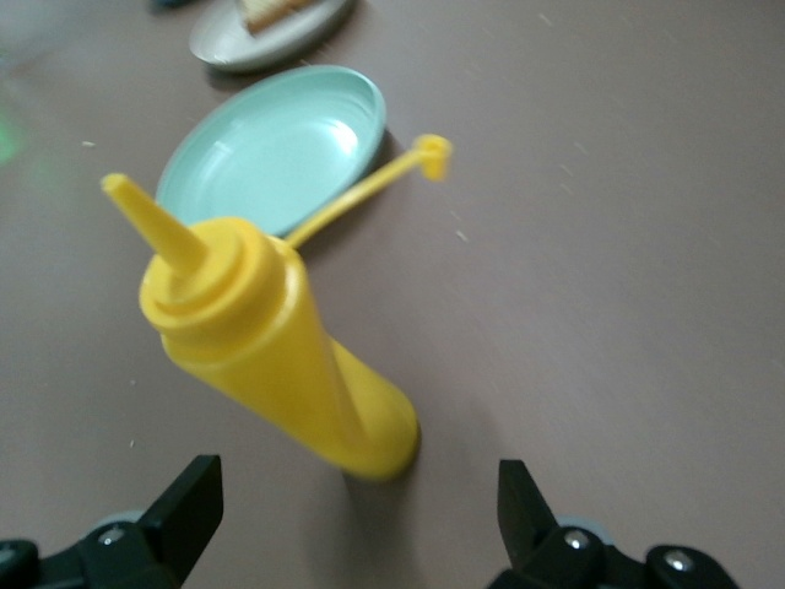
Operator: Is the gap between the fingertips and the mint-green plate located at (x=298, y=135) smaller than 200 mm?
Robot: No
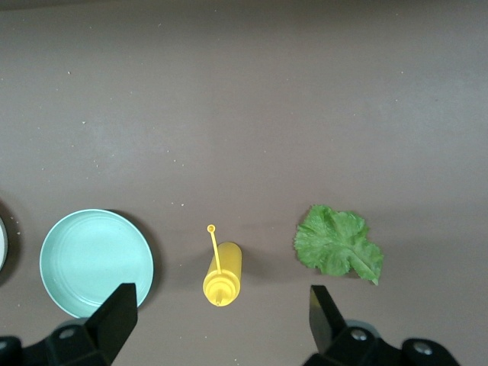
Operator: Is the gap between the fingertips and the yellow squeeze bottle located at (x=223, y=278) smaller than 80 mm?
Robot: No
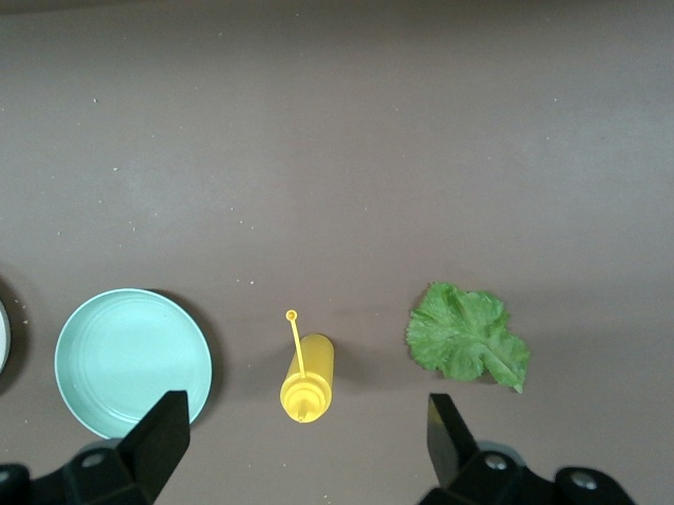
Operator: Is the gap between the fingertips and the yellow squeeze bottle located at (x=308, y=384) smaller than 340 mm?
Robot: Yes
